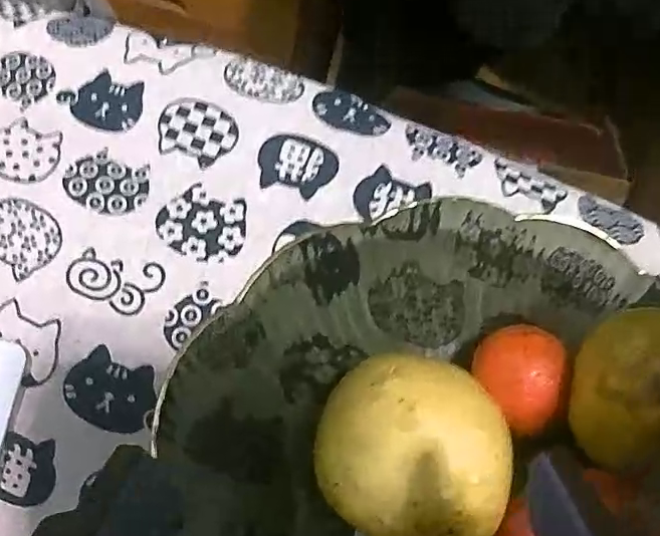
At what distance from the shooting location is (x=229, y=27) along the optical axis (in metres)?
0.717

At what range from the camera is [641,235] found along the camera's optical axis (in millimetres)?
300

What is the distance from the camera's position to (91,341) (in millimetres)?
248

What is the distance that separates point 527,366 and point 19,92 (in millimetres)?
284

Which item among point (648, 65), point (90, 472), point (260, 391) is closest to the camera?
point (90, 472)

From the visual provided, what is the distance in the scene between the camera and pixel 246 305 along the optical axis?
9.47 inches

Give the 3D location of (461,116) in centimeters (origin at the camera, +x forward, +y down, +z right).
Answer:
(71.5, -18.2, 15.7)

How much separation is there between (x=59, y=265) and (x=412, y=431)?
17.3cm

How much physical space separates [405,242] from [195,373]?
11.3 centimetres

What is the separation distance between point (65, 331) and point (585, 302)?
0.240m

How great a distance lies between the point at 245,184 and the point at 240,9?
0.488 meters

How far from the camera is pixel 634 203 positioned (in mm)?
638

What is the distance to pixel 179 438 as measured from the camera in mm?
227

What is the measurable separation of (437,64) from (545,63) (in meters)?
0.165

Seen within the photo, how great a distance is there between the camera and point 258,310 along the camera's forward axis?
0.261 m

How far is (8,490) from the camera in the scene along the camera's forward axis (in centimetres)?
20.9

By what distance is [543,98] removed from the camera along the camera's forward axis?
29.27 inches

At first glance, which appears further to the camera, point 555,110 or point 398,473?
point 555,110

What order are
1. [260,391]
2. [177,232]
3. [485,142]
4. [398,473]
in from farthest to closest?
[485,142], [177,232], [260,391], [398,473]

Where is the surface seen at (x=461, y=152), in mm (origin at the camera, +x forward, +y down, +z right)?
(308, -60, 67)

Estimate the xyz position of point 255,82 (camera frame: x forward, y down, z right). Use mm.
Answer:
(308, -96, -38)

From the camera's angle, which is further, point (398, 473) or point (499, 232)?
point (499, 232)

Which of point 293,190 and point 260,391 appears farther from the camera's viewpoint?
point 293,190
